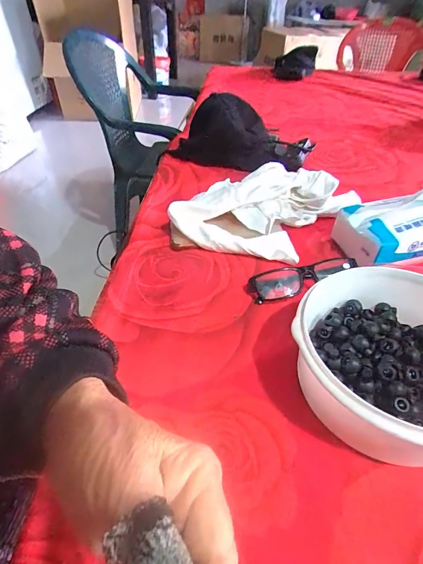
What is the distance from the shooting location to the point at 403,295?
1.048 ft

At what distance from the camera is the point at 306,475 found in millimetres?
250

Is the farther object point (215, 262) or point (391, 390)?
point (215, 262)

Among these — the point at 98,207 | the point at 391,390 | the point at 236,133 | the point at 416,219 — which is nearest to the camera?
the point at 391,390

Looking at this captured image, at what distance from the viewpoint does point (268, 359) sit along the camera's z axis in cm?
32.8

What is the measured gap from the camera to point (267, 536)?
0.220m

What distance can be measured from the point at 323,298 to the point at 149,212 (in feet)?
1.023

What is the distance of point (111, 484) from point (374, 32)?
2.277 m

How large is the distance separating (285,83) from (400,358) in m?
1.292

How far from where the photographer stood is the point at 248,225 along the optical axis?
0.489 metres

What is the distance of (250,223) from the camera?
0.488 metres

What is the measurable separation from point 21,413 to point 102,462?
0.319 ft

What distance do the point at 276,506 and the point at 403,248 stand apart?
1.065 ft

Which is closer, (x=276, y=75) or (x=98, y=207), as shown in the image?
(x=276, y=75)

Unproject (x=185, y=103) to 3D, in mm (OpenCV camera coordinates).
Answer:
(-203, -1416, 2586)

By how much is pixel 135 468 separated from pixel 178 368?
17.7 cm

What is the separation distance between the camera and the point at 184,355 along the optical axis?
333 mm

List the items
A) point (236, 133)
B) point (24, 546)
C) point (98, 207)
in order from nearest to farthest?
point (24, 546) → point (236, 133) → point (98, 207)

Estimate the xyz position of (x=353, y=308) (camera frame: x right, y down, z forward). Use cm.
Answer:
(14.5, 2.7, 33.2)

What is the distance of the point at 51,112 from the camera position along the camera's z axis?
7.816ft

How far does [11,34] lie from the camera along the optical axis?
2110 millimetres

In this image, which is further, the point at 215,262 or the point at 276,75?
the point at 276,75

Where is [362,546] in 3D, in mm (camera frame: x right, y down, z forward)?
(101, 176, 217)
